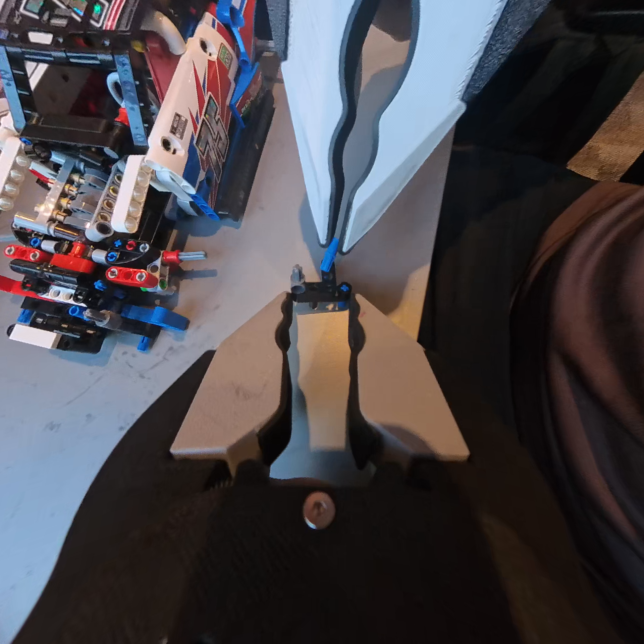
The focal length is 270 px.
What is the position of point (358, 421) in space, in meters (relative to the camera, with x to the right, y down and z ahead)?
(0.010, 0.026, 0.072)

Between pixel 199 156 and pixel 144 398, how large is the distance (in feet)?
0.45

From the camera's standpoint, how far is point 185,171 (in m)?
0.14

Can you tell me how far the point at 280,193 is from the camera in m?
0.18

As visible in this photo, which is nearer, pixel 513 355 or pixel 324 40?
pixel 324 40

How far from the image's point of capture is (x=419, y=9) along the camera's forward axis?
7.5 centimetres

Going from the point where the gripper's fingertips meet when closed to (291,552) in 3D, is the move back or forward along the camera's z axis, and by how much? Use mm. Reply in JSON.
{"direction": "back", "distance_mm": 108}

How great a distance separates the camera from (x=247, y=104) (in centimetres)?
16.9

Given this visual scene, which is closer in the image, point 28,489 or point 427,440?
point 427,440

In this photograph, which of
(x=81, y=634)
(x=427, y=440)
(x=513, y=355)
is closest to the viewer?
(x=81, y=634)

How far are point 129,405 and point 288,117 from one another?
211 millimetres

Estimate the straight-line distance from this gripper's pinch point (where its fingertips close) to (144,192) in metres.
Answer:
0.10

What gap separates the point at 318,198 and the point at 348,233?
0.02 meters

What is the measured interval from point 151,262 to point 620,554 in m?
0.31

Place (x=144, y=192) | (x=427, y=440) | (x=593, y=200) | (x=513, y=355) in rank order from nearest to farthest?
(x=427, y=440) < (x=144, y=192) < (x=513, y=355) < (x=593, y=200)

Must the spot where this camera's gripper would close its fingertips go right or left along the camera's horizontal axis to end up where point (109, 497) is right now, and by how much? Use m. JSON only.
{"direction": "left", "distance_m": 0.043}

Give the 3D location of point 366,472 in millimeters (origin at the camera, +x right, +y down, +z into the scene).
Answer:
(22, 75, 134)

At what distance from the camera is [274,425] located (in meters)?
0.07

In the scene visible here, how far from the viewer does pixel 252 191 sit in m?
0.18

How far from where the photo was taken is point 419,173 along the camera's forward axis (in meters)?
0.17

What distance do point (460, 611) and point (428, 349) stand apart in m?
0.22

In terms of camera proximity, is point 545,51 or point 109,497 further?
point 545,51

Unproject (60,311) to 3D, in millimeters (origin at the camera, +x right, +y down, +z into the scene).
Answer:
(-155, -6, 160)

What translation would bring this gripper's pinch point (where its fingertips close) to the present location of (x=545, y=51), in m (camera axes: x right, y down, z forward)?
(0.419, -0.492, 0.355)

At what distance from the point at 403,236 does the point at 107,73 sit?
22.9 centimetres

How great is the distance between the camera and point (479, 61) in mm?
77

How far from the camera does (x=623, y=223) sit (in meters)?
0.18
